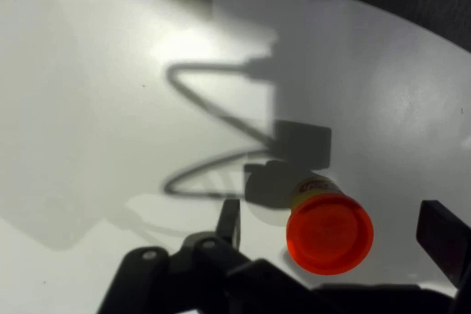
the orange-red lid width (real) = 53 mm
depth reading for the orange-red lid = 202 mm
